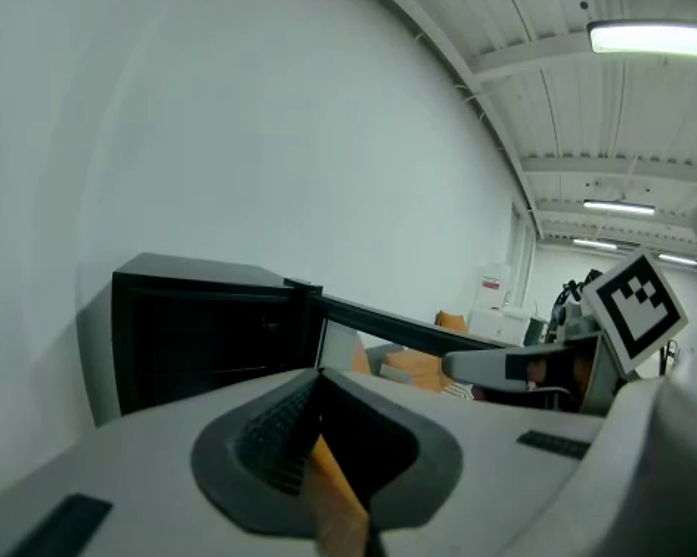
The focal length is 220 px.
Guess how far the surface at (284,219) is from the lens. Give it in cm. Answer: Roughly 77 cm.
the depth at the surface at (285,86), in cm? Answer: It's roughly 64 cm from the lens.
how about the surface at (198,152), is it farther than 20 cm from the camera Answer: yes
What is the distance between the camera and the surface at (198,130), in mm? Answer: The surface at (198,130) sits about 499 mm away.
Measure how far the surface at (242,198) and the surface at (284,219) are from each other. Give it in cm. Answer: Roughly 17 cm.
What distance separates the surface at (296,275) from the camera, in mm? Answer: That's 851 mm.
